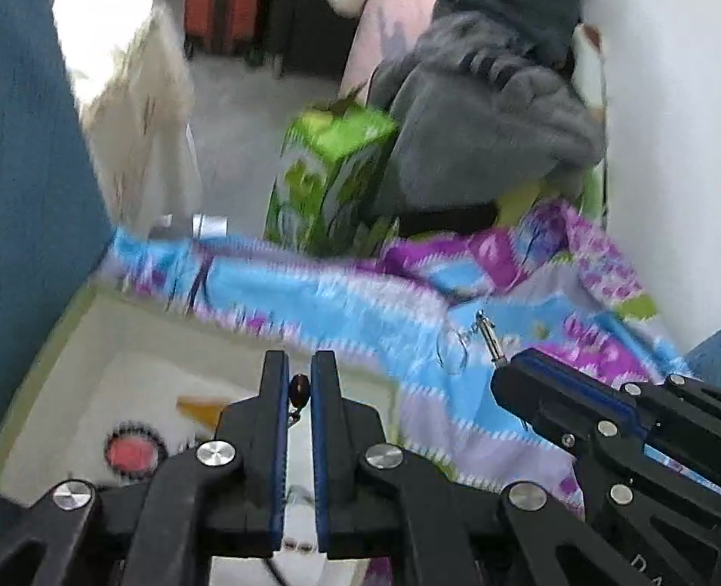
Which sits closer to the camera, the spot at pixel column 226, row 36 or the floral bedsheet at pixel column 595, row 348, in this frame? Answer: The floral bedsheet at pixel column 595, row 348
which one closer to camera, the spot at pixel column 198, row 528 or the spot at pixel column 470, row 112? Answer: The spot at pixel column 198, row 528
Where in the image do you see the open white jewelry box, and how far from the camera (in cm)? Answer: column 54, row 375, 27.7 centimeters
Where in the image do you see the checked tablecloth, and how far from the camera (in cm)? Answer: Not in the image
